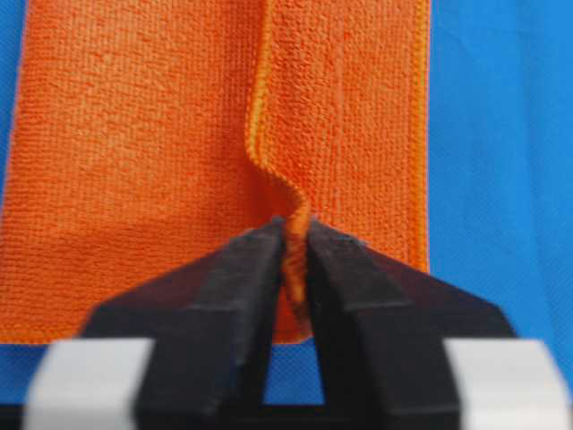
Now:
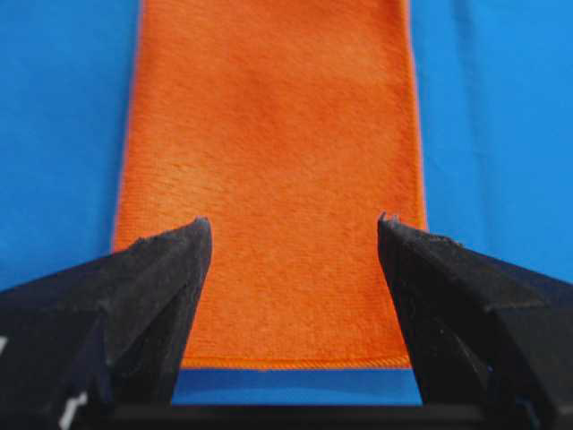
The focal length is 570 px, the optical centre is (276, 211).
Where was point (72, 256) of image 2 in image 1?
out of view
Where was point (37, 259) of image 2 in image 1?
out of view
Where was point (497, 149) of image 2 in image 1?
[550, 26]
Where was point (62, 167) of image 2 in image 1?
out of view
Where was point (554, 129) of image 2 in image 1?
out of view
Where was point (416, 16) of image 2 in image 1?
out of view
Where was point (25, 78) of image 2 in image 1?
out of view
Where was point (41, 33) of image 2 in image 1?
out of view
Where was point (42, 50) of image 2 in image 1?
out of view
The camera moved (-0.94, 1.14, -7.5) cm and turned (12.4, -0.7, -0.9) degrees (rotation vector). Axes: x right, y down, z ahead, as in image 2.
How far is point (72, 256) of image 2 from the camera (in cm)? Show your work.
Same point in image 1: out of view, so can't triangulate
Estimated depth ≈ 26.5 cm
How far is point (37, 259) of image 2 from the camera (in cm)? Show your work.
Same point in image 1: out of view, so can't triangulate
Estimated depth ≈ 26.4 cm
